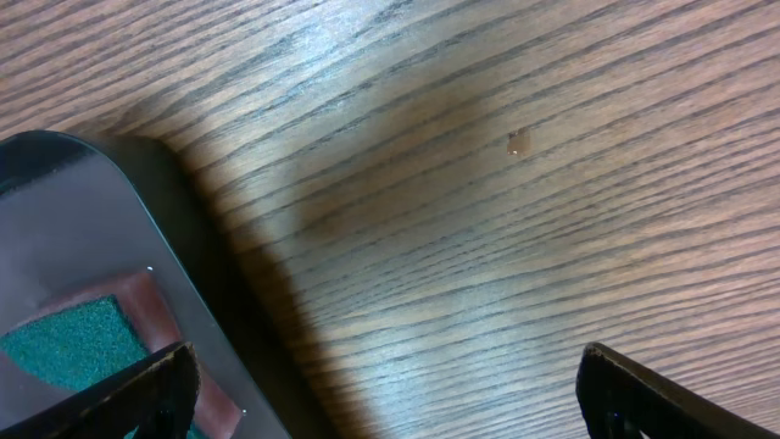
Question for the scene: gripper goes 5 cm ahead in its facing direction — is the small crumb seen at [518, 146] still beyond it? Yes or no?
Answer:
Yes.
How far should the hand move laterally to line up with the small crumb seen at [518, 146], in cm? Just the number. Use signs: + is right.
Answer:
+5
